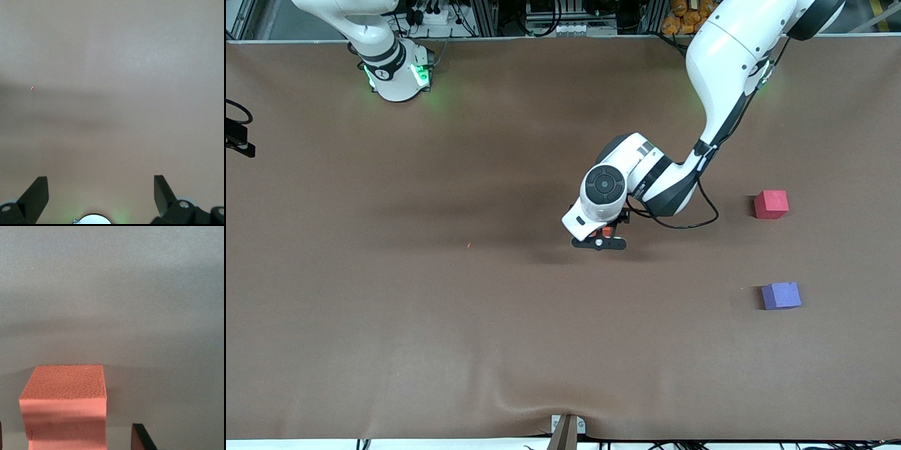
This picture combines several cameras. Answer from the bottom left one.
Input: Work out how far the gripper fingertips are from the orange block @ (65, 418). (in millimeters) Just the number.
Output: 25
